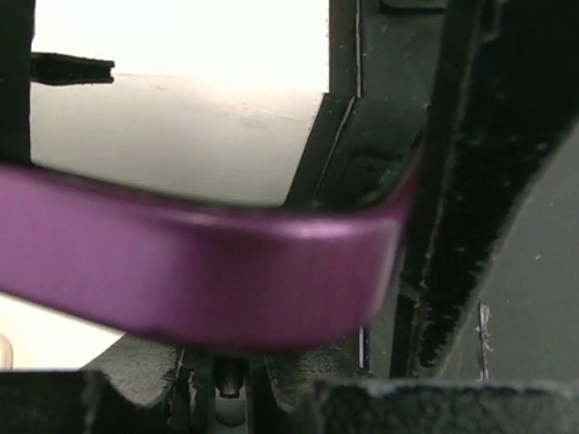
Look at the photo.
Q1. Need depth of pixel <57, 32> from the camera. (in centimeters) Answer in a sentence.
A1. Pixel <57, 32> lies at roughly 35.6 centimeters from the camera.

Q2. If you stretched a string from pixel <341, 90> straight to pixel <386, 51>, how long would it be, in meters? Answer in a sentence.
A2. Pixel <386, 51> lies at a distance from pixel <341, 90> of about 0.038 meters.

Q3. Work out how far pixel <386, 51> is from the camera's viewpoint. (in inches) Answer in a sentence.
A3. From where the picture was taken, pixel <386, 51> is about 14.1 inches away.

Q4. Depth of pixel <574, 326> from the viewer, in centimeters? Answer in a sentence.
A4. The range from the camera to pixel <574, 326> is 31.5 centimeters.

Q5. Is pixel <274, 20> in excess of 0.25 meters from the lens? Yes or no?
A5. Yes.

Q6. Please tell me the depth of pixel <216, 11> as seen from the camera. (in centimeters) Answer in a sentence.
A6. Pixel <216, 11> lies at roughly 36.4 centimeters from the camera.

